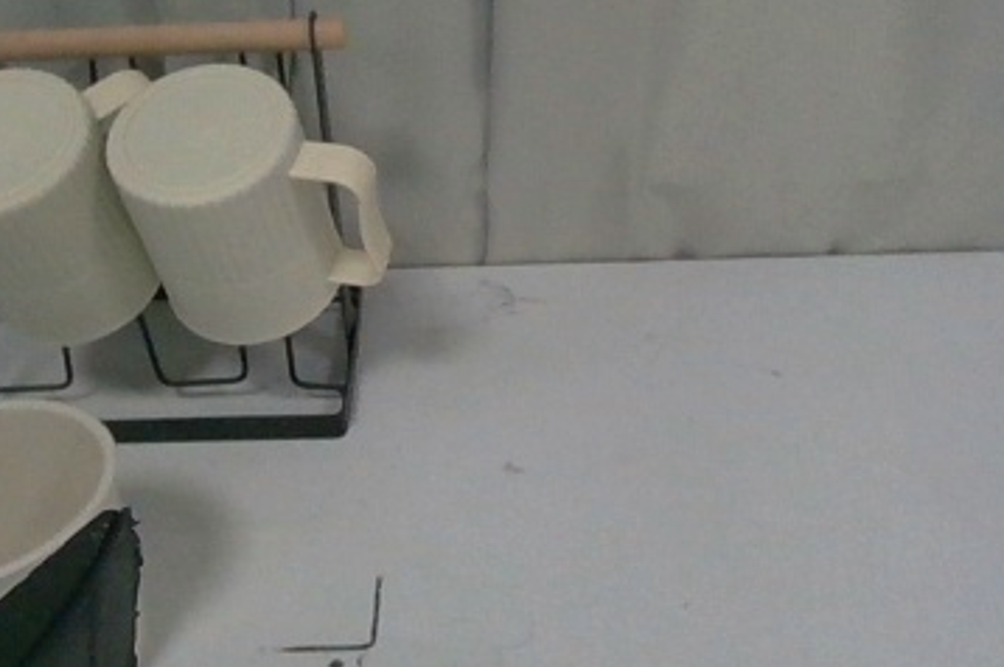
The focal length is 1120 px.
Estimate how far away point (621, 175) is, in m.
0.610
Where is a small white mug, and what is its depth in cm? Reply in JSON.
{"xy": [217, 169], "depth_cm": 42.4}
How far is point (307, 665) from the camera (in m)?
0.412
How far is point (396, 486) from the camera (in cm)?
49.5
